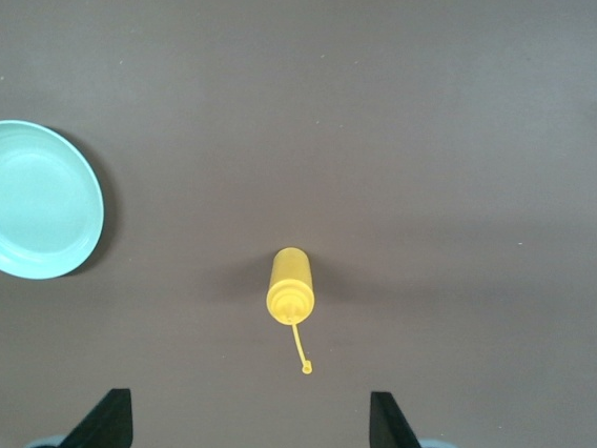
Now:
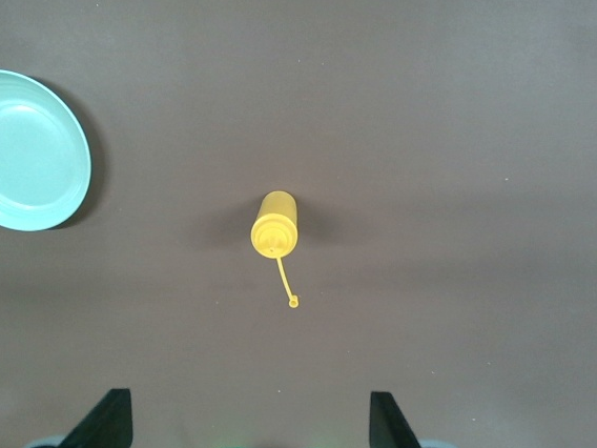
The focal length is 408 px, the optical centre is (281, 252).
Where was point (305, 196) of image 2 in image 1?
[319, 252]
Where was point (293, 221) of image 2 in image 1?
[309, 285]
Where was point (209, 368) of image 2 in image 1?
[212, 423]
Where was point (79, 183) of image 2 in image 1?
[90, 232]
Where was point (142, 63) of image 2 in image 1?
[161, 118]
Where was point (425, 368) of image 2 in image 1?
[434, 429]
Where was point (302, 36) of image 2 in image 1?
[321, 98]
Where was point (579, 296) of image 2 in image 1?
[593, 360]
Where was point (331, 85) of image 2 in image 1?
[348, 146]
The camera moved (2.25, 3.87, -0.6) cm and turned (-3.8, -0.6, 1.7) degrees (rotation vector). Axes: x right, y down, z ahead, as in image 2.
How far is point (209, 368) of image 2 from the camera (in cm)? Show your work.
In image 1: (212, 423)
Lens distortion: small
Corrected for the turn = (212, 423) rotated by (3.8, 0.6, -1.7) degrees = (223, 394)
Parallax in y = 394 - 368 = 26 px
Pixels from centre = 394 - 252 = 142 px
Depth = (focal length * move down - pixels from centre * move ahead) / parallax = (408 * 3.87 - 142 * (-0.6)) / 26 = (1578.96 - (-85.2)) / 26 = 1664.16 / 26 = 64.0 cm
